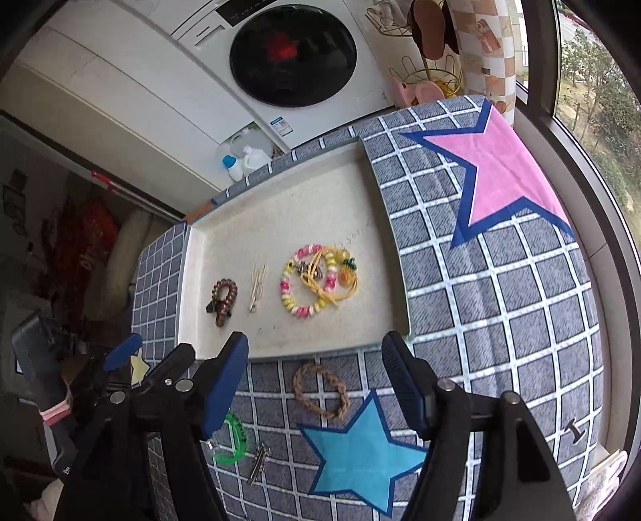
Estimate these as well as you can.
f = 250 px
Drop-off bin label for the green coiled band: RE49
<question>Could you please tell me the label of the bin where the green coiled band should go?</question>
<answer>The green coiled band should go in the bin labelled RE49.</answer>
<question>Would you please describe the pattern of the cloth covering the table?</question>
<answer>The cloth has a grey-blue checked pattern with pale lines.</answer>
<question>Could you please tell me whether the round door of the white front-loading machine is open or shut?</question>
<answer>The round door is shut.</answer>
<question>Along the viewing direction, how far away is the metal hair clip located at 259,463? I need it in inches. Reply in plain English.</question>
<answer>Somewhere near 8.2 inches.</answer>
<question>In this picture, how far from the camera is the pink star located at 497,176? I need it in inches. Reply in plain English.</question>
<answer>7.1 inches or so.</answer>
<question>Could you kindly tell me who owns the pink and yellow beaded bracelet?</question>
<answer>I'm sorry, but the photo can't tell me who owns the bracelet.</answer>
<question>Distance from camera to the spot located at 211,307 minus distance to the spot located at 346,276: what is it? I need it in inches. Reply in plain English.</question>
<answer>2.5 inches more distance.</answer>
